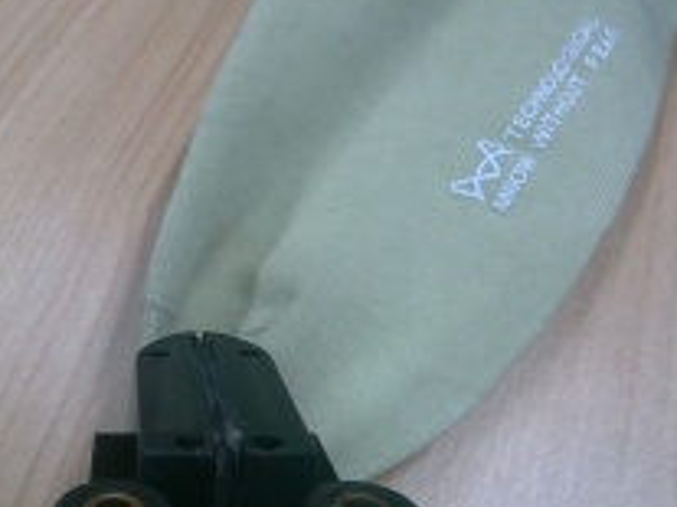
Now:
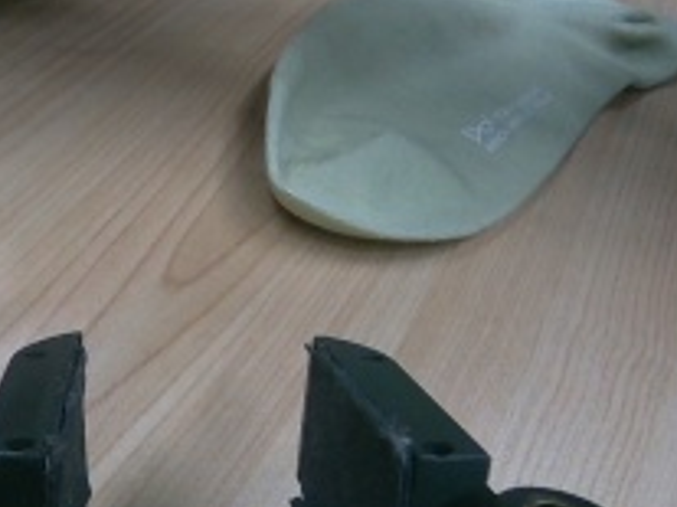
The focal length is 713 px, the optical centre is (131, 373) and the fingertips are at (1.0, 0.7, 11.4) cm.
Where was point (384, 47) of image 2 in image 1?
[325, 81]
